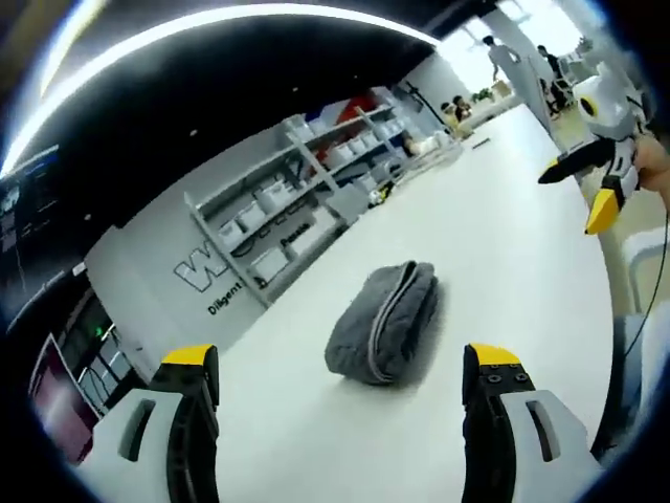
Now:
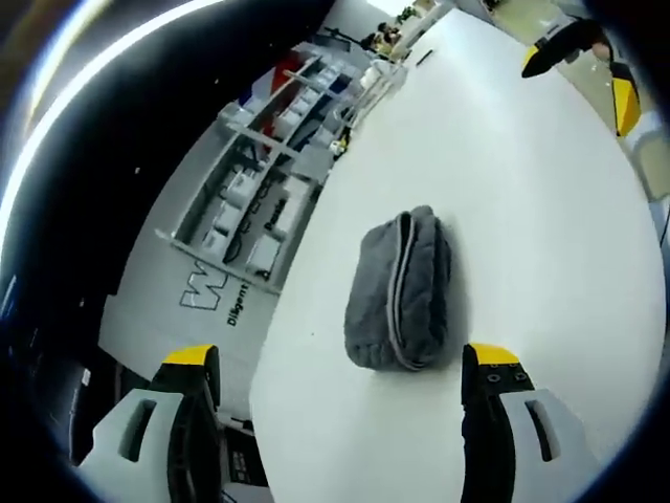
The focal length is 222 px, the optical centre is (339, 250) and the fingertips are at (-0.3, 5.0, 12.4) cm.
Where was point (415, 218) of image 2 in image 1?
[418, 268]
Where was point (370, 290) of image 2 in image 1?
[364, 308]
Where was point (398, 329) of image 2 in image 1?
[377, 338]
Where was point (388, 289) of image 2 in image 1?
[380, 308]
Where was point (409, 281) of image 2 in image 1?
[398, 307]
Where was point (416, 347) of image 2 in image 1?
[387, 355]
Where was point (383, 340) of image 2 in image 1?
[362, 344]
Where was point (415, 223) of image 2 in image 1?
[417, 271]
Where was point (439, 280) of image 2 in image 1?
[420, 317]
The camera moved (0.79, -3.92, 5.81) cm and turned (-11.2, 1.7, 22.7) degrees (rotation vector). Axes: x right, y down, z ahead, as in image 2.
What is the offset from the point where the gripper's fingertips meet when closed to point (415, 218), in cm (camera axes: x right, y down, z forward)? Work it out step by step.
Same point in image 1: (418, 268)
Lens distortion: small
With the camera's turn undone = (418, 268) rotated by (11.2, -1.7, -22.7) degrees = (404, 195)
Shift in y = 195 - 218 = -23 px
Pixels from centre = 195 - 250 = -55 px
Depth = (focal length * move down - pixels from centre * move ahead) / shift = (222 * (-3.92) - (-55) * 5.81) / (-23) = (-870.24 - (-319.55)) / (-23) = -550.69 / (-23) = 23.9 cm
Right of the camera ~ 8.6 cm
Down from the camera ~ -3.6 cm
From the fingertips = (right, down, depth) - fingertips = (8.6, -3.6, 23.9) - (-0.3, 5.0, 12.4) = (8.9, -8.6, 11.5) cm
Between the fingers? no
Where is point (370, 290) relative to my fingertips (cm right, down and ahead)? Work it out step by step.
Same point in image 1: (364, 308)
Lens distortion: small
With the camera's turn undone = (364, 308) rotated by (11.2, -1.7, -22.7) degrees = (368, 252)
Shift in y = 252 - 290 = -38 px
Pixels from centre = 252 - 250 = 2 px
Depth = (focal length * move down - pixels from centre * move ahead) / shift = (222 * (-3.92) - 2 * 5.81) / (-38) = (-870.24 - 11.62) / (-38) = -881.86 / (-38) = 23.2 cm
Right of the camera = (x - centre x) * depth / focal length = (370 - 339) * 23.2 / 222 = 3.2 cm
Down from the camera = (y - centre y) * depth / focal length = (290 - 250) * 23.2 / 222 = 4.2 cm
From the fingertips = (right, down, depth) - fingertips = (3.2, 4.2, 23.2) - (-0.3, 5.0, 12.4) = (3.5, -0.8, 10.8) cm
Between the fingers? no
